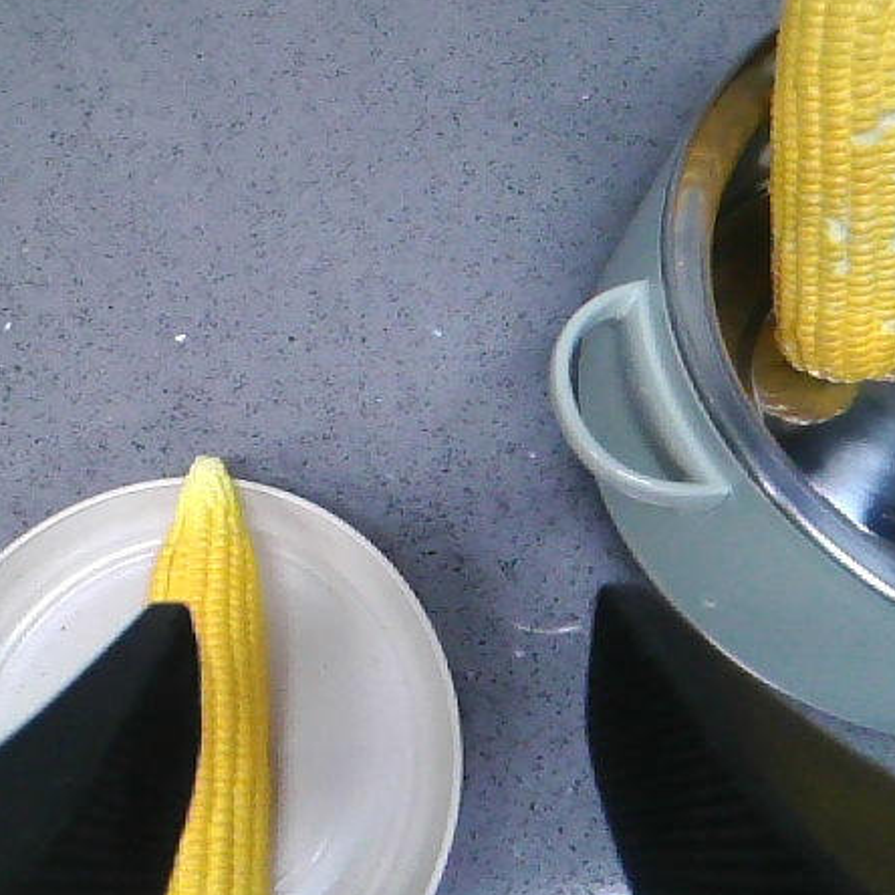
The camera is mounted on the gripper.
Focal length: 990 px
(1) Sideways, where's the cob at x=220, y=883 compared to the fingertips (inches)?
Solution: For the cob at x=220, y=883: 2.0 in left.
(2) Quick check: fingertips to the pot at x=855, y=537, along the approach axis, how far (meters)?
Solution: 0.137 m.
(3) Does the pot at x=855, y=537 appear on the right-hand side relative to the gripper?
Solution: Yes.
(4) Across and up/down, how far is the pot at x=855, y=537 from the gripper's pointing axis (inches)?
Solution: Go 5.1 in right and 2.4 in down.
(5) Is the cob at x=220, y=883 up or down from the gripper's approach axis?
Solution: The gripper should go down.
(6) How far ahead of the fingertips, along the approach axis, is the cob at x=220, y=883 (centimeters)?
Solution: Estimated 13.4 cm.
